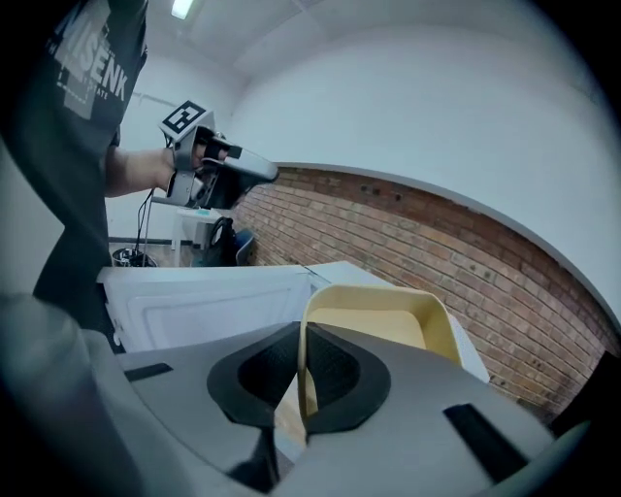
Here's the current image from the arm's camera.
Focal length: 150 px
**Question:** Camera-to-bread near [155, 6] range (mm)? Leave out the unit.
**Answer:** No bread in view.

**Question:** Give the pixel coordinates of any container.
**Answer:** [388, 315]

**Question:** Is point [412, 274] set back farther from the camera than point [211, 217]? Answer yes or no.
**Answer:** No.

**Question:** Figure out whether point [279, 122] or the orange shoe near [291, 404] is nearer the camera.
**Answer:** No orange shoe visible.

